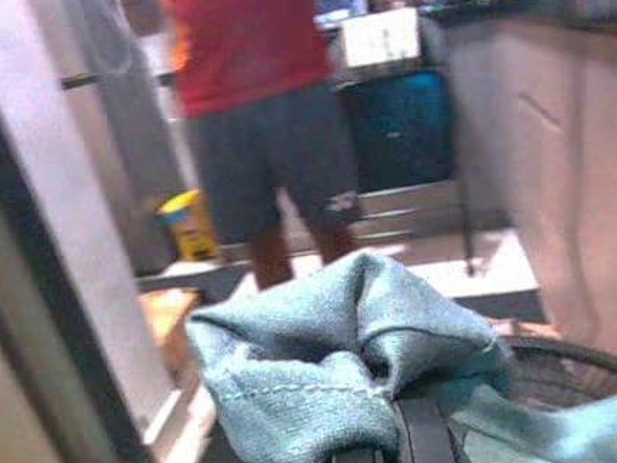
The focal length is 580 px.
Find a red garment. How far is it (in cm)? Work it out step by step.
Pixel: (229, 17)
Endpoints: (175, 49), (314, 23)
Apparent size = √((314 − 175)² + (49 − 23)²) = 141 px
True size ≈ 27.1 cm
Distance = focal length × true size ÷ apparent size = 580 × 27.1 ÷ 141 = 111.5 cm
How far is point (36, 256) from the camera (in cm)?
103.6
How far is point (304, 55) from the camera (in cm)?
109.6
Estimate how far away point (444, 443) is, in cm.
8.3
